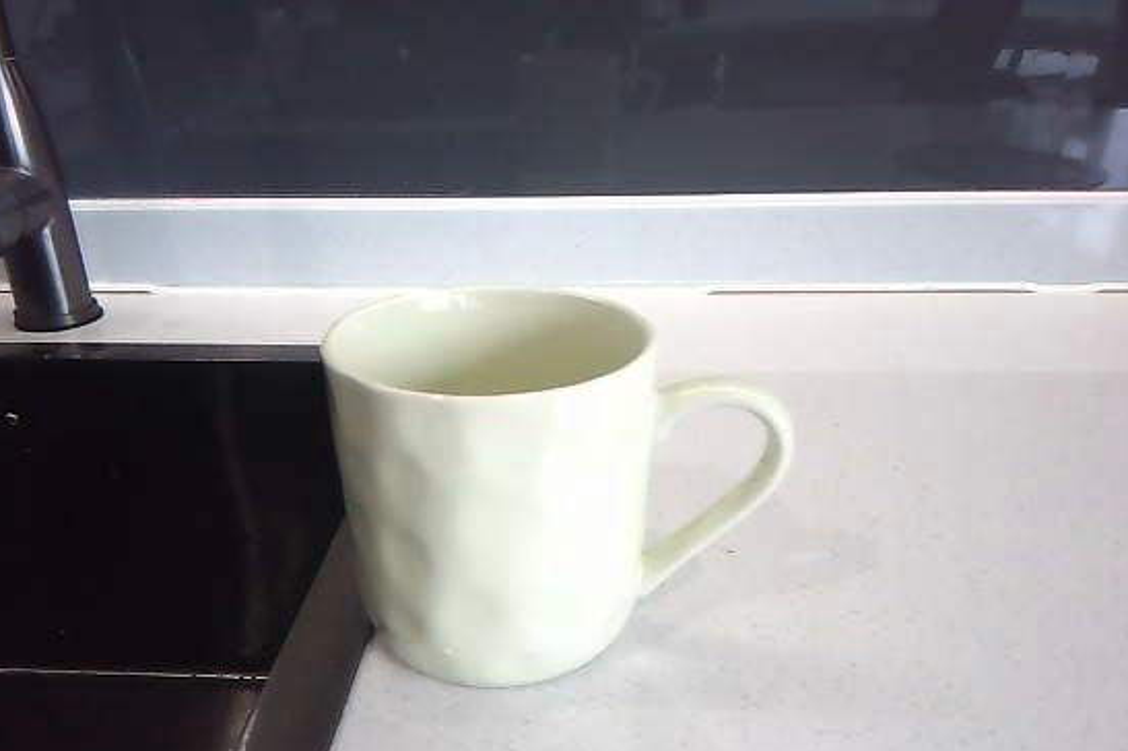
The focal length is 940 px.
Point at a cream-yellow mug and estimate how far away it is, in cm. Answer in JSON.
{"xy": [495, 485], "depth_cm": 23.1}
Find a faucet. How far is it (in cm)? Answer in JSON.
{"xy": [23, 197], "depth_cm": 50.2}
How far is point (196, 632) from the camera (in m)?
0.555
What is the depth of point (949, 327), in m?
0.518
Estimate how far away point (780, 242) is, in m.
0.563
